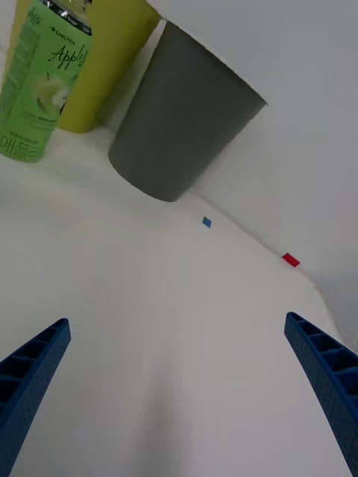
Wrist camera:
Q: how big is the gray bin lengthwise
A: A ruler laid along the gray bin would read about 0.227 m.
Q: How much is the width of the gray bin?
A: To fit around the gray bin, the fingers should spread 0.162 m.
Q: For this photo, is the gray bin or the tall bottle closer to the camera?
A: Measured from the camera, the closer of the gray bin and the tall bottle is the tall bottle.
